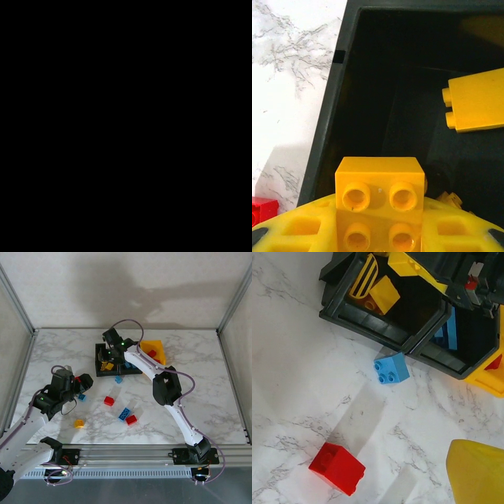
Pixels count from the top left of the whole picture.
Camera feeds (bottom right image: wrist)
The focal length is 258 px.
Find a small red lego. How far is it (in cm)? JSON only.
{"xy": [336, 467], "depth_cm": 23.8}
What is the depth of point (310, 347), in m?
0.271
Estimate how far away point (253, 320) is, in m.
0.240
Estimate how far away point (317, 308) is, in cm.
28.1
